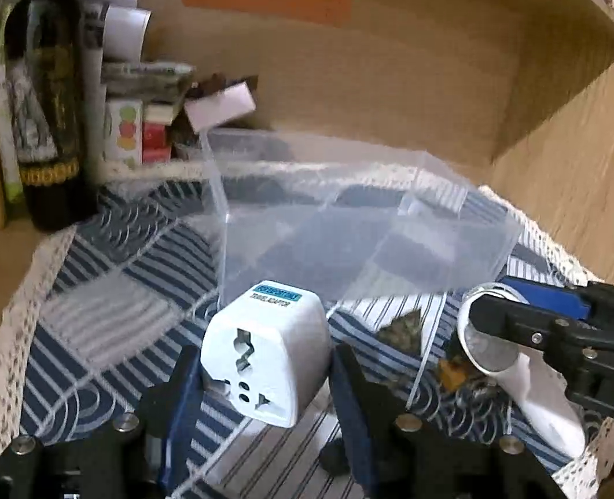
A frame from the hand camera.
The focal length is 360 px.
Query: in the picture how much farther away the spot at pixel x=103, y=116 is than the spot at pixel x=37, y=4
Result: 117 millimetres.
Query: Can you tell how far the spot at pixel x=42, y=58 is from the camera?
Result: 178 millimetres.
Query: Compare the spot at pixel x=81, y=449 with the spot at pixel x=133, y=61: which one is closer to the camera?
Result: The spot at pixel x=81, y=449.
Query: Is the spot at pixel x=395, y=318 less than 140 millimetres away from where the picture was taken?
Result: Nope.
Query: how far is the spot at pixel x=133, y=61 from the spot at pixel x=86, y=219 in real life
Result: 160 millimetres.
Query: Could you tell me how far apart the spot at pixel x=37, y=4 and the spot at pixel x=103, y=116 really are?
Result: 133 millimetres.
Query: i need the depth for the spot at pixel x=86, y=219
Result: 274 millimetres.
